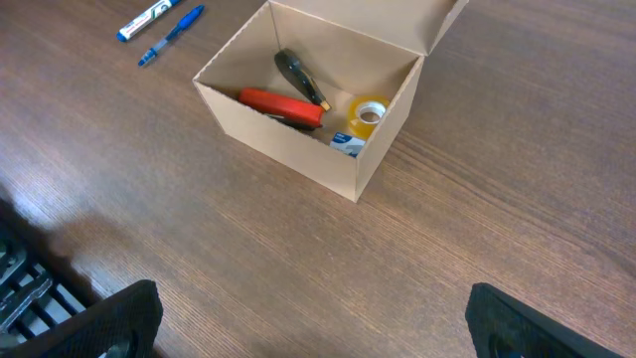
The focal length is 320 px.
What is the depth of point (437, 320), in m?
0.305
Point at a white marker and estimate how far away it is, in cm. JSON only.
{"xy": [131, 29], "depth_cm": 49.9}
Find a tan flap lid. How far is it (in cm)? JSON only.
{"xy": [409, 23], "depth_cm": 34.1}
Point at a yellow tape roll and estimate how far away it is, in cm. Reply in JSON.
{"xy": [368, 108], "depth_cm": 39.9}
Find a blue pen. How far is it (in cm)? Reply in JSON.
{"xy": [186, 21], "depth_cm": 50.0}
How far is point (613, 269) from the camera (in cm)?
30.8
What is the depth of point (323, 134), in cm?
40.2
